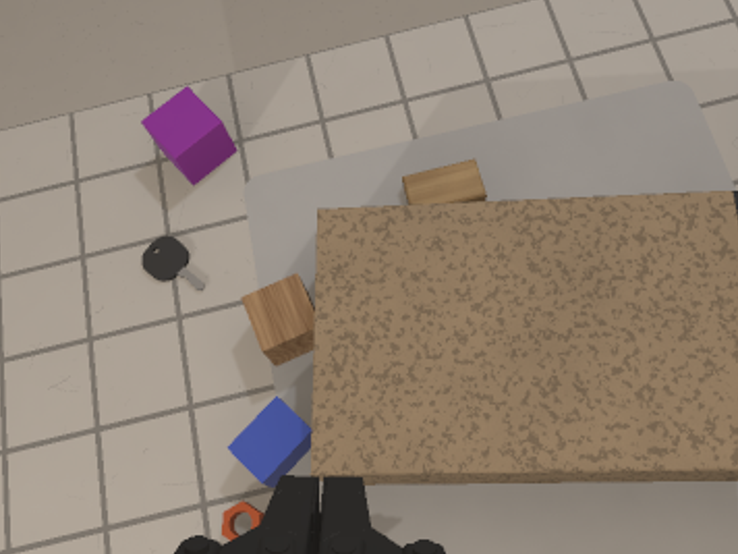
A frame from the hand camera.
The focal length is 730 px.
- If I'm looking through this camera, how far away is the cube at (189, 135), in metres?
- That's 0.429 metres.
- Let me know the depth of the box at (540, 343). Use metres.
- It's roughly 0.342 metres from the lens.
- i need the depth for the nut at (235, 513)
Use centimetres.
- Roughly 37.6 centimetres from the viewpoint.
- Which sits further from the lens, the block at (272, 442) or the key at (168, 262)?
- The key is deeper.
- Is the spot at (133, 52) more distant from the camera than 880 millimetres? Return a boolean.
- True
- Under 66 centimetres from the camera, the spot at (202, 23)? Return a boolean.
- False
